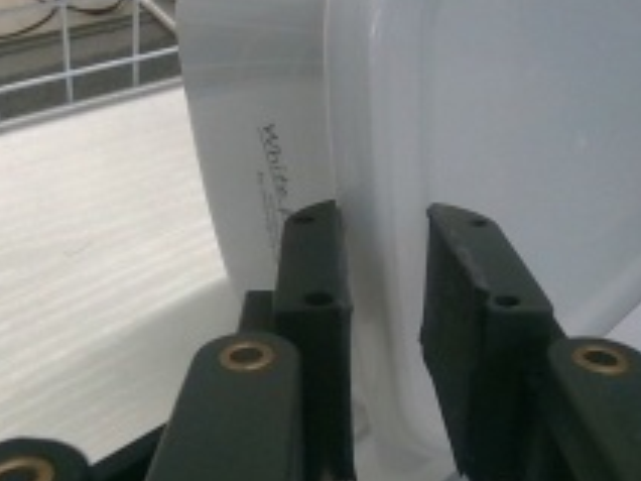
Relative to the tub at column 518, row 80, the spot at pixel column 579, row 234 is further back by three centimetres.
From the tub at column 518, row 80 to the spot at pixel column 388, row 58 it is five centimetres.
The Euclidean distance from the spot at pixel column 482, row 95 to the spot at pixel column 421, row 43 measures three centimetres.
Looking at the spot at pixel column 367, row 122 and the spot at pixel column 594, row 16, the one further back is the spot at pixel column 594, row 16.
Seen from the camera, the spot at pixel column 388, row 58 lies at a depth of ten centimetres.
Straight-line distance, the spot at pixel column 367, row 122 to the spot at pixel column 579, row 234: nine centimetres.
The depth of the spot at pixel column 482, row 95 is fourteen centimetres.
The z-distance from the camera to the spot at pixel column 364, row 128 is eleven centimetres.
